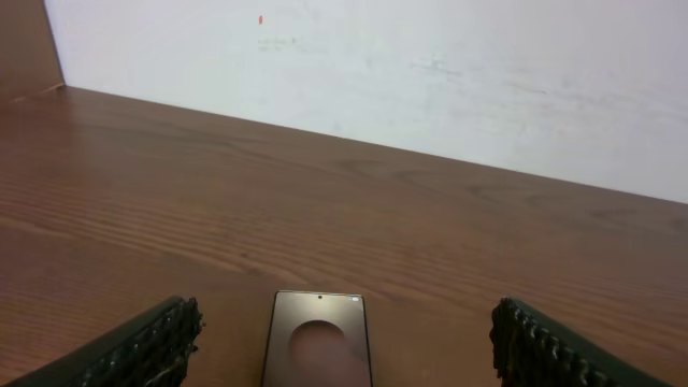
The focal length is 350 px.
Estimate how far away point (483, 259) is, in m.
0.392
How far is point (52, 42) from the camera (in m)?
0.580
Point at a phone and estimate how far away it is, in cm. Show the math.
Position in the image: (316, 353)
Opposite edges: (268, 339), (367, 339)
Apparent size = 367 − 268 = 99 px
True size ≈ 7.7 cm
Depth = focal length × true size / apparent size = 350 × 7.7 / 99 = 27.2 cm
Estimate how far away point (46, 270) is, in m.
0.287
